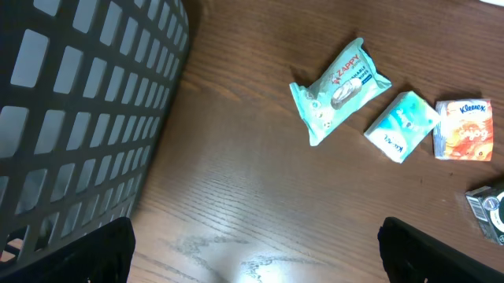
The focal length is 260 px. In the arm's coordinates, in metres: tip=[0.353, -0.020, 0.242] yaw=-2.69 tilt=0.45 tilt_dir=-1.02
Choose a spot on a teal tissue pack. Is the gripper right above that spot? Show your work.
Teal tissue pack: at (350, 83)
Spot straight below the gripper: (262, 165)
Error right in the image ~ 0.103 m
Error up in the image ~ 0.100 m
Image right, in the arm's axes = (cos(yaw), sin(yaw)) = (cos(-2.69), sin(-2.69)) = (-0.900, -0.436)
Image up, in the arm's axes = (-sin(yaw), cos(yaw)) = (0.436, -0.900)
Move = error right * image right + error up * image up = 0.103 * (-0.900, -0.436) + 0.100 * (0.436, -0.900) = (-0.049, -0.135) m
New position = tip + move = (0.353, -0.020) + (-0.049, -0.135) = (0.304, -0.155) m
Length of the move = sqrt((-0.049)**2 + (-0.135)**2) = 0.144 m
Lined up (within 0.02 m)? 0.144 >= 0.02, so no
